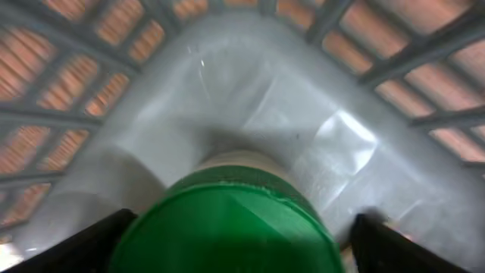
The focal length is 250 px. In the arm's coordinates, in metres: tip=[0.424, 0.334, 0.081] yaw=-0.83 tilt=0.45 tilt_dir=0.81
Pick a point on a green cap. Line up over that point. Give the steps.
Green cap: at (227, 223)
Where the gripper would land: (241, 224)
Gap right in the image ≈ -0.002 m
Gap up in the image ≈ 0.013 m
Image right, in the arm's axes = (cos(yaw), sin(yaw)) = (cos(-0.83), sin(-0.83)) = (0.675, -0.738)
Image up, in the arm's axes = (-sin(yaw), cos(yaw)) = (0.738, 0.675)
Move = gap right * image right + gap up * image up = -0.002 * (0.675, -0.738) + 0.013 * (0.738, 0.675) = (0.008, 0.010) m
Target = tip + move = (0.424, 0.334) + (0.008, 0.010) = (0.432, 0.344) m
Length of the move = sqrt(0.008^2 + 0.010^2) = 0.013 m
Lined up to begin with (within 0.02 m)? 0.013 < 0.02, so yes
